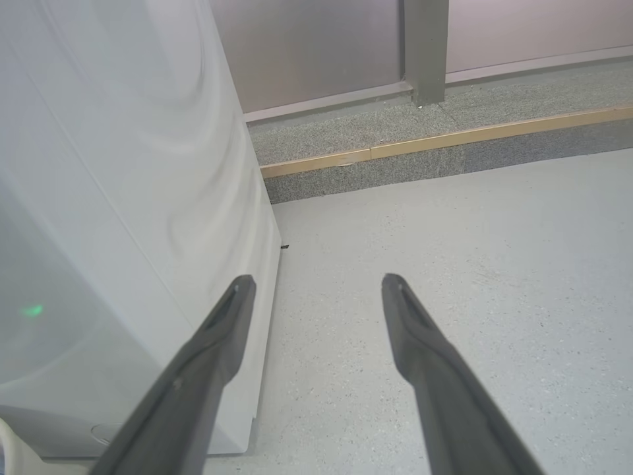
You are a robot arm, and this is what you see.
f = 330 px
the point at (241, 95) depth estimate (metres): 1.10
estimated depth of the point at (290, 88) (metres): 1.09
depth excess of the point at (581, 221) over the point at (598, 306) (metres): 0.15
